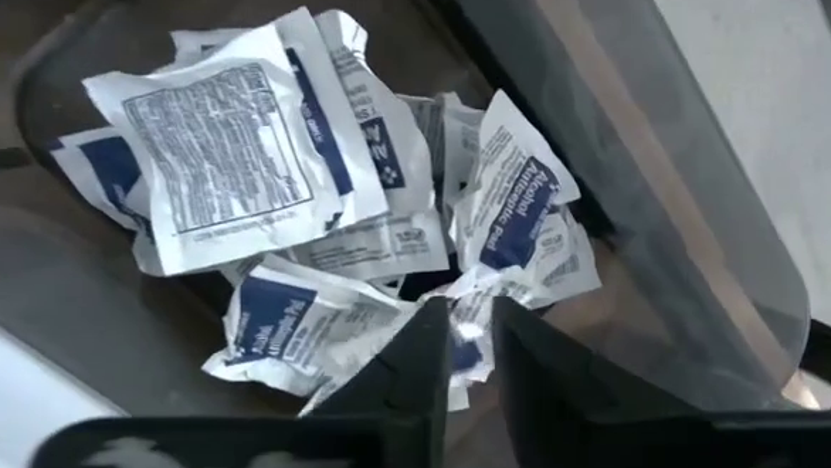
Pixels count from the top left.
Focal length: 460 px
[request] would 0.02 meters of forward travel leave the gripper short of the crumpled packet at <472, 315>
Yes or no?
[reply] Yes
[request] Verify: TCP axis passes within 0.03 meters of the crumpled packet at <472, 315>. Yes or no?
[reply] Yes
